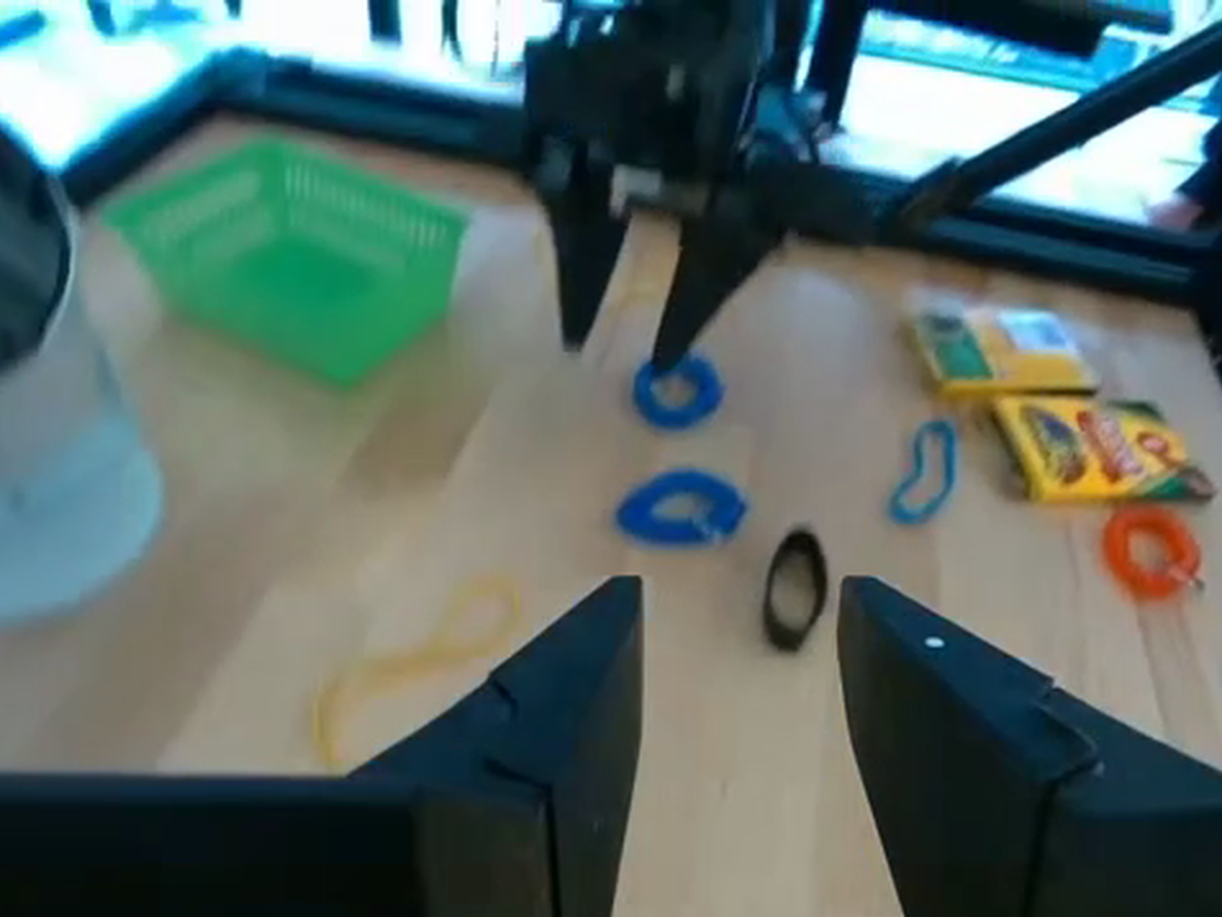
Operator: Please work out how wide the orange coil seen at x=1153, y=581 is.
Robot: 1.9 inches.
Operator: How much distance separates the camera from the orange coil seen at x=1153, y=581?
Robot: 15.4 inches.
